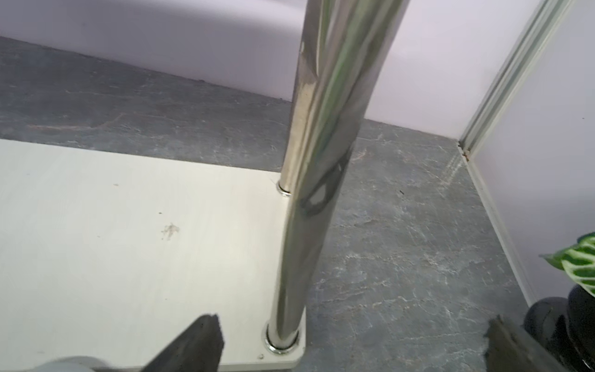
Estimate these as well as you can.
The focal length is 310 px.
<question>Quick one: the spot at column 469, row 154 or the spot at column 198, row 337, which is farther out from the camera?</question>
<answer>the spot at column 469, row 154</answer>
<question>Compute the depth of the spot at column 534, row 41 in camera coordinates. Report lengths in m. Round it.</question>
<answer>~0.50 m</answer>
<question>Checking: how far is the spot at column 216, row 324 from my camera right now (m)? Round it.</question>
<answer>~0.11 m</answer>
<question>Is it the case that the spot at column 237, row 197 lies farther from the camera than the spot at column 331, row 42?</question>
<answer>yes</answer>
